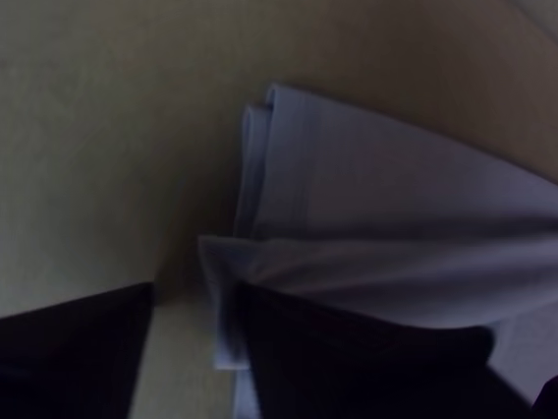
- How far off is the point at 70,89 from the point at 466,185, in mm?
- 200 mm
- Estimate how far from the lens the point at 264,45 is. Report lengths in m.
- 0.148 m
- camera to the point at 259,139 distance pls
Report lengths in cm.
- 13.2 cm
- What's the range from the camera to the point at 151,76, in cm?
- 12.9 cm
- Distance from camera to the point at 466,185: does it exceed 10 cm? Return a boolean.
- true
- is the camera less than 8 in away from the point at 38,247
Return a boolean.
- true
